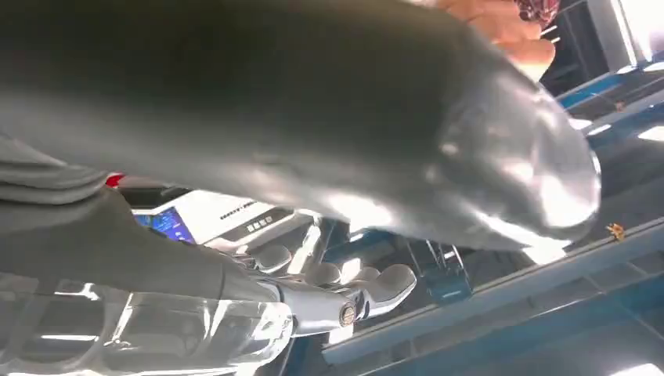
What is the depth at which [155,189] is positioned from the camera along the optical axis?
4.036 feet

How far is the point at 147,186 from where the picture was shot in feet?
4.087
